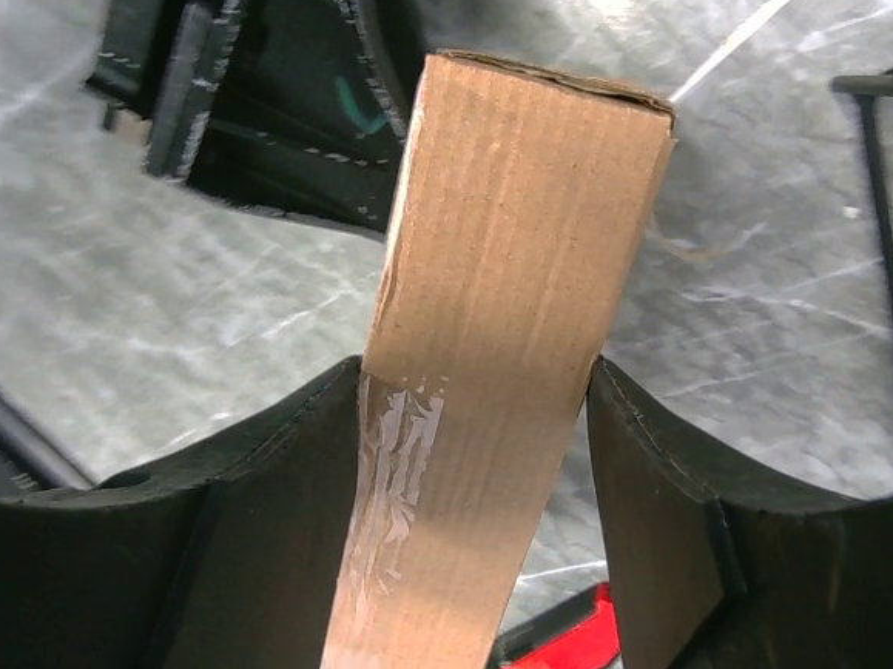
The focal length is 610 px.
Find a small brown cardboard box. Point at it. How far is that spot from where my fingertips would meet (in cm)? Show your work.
Where the fingertips would meet: at (475, 372), depth: about 14.9 cm
Small brown cardboard box: at (532, 170), depth: about 11.7 cm
Forward = object depth - fingertip depth = 11.7 - 14.9 = -3.2 cm
Right of the fingertips: about 1.2 cm
Down from the fingertips: about -4.3 cm
Distance = sqrt(forward^2 + right^2 + down^2) = sqrt((-3.2)^2 + 1.2^2 + (-4.3)^2) = 5.5 cm
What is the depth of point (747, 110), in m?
0.199
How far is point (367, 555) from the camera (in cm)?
14.4
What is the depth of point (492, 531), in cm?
14.1
